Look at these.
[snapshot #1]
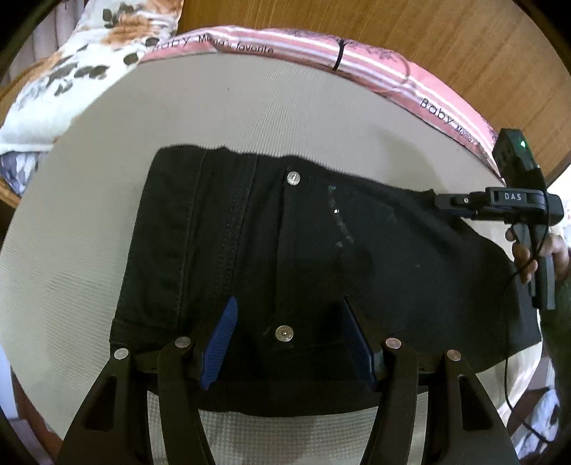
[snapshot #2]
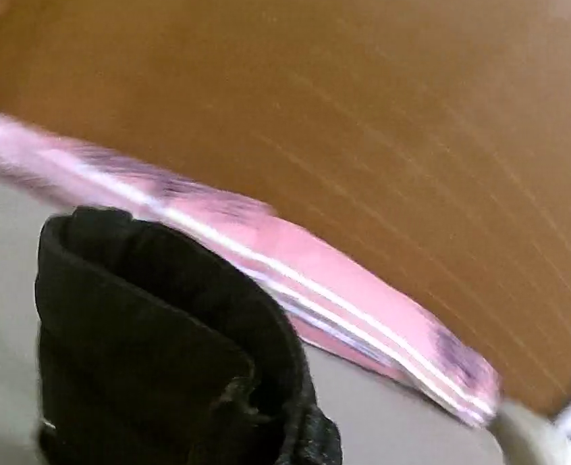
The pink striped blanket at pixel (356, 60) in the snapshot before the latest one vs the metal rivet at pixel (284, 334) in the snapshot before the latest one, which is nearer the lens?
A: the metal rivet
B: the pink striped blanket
A: the metal rivet

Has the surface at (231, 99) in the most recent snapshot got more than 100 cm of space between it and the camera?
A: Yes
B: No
B: No

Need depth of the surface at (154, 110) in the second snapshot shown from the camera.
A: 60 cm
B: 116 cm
A: 60 cm

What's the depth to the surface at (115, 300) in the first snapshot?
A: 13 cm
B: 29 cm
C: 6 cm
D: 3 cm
A: 13 cm

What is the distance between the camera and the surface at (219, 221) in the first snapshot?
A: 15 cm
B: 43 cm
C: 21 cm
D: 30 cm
A: 15 cm

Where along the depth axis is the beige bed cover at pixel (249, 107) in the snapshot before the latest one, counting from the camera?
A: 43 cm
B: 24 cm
B: 24 cm

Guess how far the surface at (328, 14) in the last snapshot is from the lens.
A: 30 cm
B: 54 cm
B: 54 cm

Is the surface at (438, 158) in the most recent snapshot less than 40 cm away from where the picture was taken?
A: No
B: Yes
A: No

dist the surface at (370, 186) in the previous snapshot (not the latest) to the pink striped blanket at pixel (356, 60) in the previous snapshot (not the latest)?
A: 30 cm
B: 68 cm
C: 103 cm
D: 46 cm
A: 30 cm

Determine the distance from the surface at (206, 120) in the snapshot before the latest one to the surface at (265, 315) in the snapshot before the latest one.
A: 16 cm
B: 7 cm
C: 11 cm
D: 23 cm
D: 23 cm

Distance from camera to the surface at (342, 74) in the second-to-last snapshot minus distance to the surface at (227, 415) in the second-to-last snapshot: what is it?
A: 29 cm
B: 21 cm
B: 21 cm

